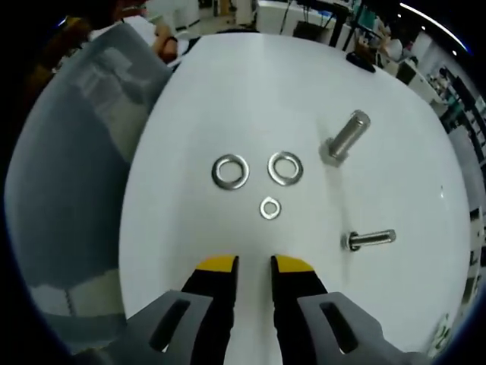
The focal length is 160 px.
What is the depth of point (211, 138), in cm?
16.4
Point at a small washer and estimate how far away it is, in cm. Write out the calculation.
Location: (228, 185)
Edges: (212, 172), (249, 172)
Span in pixels = 249 - 212 = 37 px
Real span ≈ 3.5 cm
Distance from the camera = focal length * real span / span in pixels = 160 * 3.5 / 37 = 15.1 cm
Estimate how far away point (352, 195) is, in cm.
14.5
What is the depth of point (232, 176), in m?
0.149
